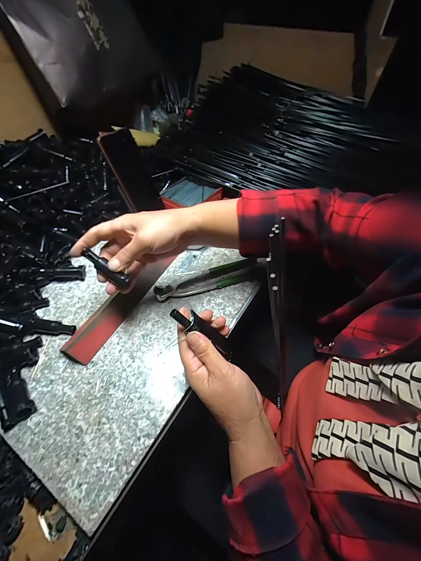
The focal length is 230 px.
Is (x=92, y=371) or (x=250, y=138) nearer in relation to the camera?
(x=92, y=371)

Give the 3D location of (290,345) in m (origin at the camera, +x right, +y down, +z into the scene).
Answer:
(0.168, 0.137, 0.487)

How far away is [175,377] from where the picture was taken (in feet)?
1.030

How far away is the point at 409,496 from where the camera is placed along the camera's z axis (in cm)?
15.6

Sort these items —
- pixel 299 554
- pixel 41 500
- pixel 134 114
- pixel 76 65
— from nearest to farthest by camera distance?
pixel 299 554
pixel 41 500
pixel 76 65
pixel 134 114

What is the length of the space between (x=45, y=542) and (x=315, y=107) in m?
0.861

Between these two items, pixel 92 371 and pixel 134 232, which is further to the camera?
pixel 92 371

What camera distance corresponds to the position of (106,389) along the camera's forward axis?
30.2cm

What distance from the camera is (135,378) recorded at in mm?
311

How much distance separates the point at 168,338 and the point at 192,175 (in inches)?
15.68

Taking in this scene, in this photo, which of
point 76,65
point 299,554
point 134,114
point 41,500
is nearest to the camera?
point 299,554

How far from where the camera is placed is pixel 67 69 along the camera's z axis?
0.456 m

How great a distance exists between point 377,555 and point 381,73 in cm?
86.0

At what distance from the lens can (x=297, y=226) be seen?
1.044ft

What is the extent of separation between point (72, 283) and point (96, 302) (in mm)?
68

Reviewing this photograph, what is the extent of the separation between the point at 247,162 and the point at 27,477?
0.631m

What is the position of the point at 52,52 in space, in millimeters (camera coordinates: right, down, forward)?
(-298, -429, 435)

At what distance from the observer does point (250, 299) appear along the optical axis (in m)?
0.402

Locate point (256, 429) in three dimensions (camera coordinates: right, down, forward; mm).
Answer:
(45, 147, 227)

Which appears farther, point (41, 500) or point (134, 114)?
point (134, 114)

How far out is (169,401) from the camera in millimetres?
294

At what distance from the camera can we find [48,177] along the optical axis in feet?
1.492

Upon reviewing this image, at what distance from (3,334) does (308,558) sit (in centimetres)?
41.7
